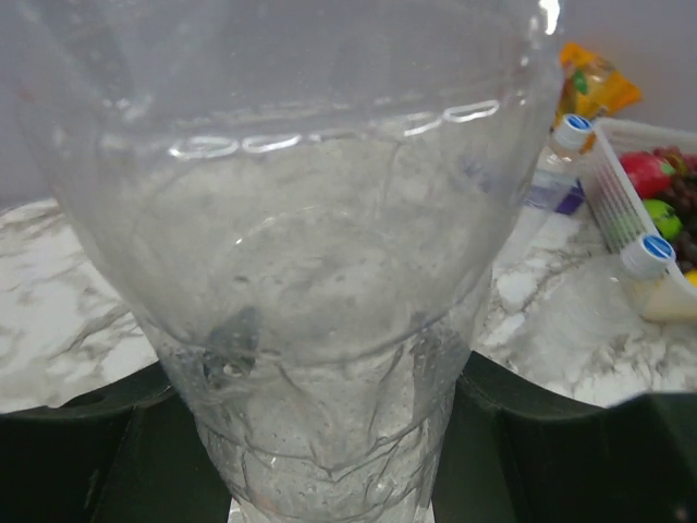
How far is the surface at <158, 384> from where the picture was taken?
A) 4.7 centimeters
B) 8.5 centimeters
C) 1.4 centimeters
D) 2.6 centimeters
B) 8.5 centimeters
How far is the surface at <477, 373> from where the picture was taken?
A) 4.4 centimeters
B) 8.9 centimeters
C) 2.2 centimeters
B) 8.9 centimeters
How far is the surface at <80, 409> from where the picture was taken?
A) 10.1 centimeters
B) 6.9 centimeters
B) 6.9 centimeters
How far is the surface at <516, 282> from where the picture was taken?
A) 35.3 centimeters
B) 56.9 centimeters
B) 56.9 centimeters
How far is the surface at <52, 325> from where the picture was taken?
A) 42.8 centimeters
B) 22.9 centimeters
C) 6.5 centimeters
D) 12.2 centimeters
A) 42.8 centimeters
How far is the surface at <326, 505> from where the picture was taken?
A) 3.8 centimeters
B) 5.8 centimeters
B) 5.8 centimeters
